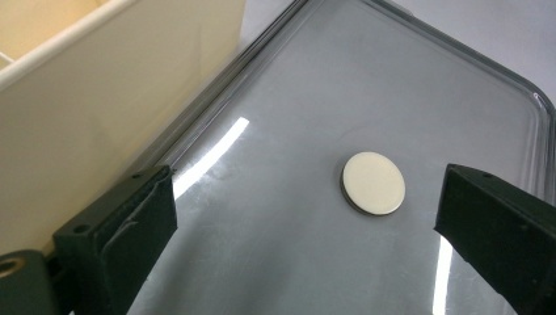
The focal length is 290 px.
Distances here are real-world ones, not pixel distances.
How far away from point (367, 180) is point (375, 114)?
4.9 centimetres

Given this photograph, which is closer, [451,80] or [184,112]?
[184,112]

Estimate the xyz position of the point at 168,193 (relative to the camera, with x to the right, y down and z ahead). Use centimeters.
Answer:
(-3.2, 1.1, 8.4)

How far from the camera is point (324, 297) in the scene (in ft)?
0.414

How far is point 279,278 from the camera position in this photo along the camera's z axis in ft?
0.413

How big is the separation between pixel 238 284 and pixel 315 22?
176 millimetres

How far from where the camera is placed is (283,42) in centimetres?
18.7

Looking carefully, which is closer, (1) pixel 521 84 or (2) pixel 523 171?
(2) pixel 523 171

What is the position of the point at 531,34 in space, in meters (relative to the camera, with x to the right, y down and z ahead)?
(0.226, -0.109, 0.252)

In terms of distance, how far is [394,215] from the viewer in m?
0.150

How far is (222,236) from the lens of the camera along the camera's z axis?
128 mm

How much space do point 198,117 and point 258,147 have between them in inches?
1.41

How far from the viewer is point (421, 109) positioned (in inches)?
7.35

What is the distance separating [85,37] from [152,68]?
3.4 cm

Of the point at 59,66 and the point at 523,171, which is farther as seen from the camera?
the point at 523,171

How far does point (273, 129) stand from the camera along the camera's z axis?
6.20 inches

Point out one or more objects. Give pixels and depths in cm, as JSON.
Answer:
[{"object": "small white disc", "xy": [371, 181], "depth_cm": 15.1}]

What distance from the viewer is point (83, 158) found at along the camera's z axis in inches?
3.92
